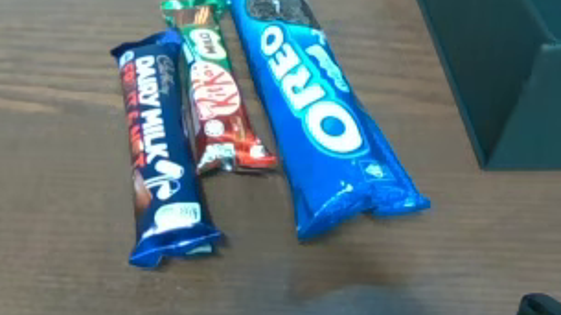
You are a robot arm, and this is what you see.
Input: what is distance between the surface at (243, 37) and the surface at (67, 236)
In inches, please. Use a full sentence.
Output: Going straight from the surface at (243, 37) to the surface at (67, 236) covers 5.4 in.
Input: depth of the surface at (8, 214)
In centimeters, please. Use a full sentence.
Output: The surface at (8, 214) has a depth from the camera of 27.1 cm.
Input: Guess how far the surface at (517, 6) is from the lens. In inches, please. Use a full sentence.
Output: The surface at (517, 6) has a depth from the camera of 10.5 in.
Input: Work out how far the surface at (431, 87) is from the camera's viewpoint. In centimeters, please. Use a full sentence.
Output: The depth of the surface at (431, 87) is 34.5 cm.
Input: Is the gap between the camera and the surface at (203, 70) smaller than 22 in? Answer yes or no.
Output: Yes
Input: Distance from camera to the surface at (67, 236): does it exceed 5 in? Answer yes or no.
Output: Yes
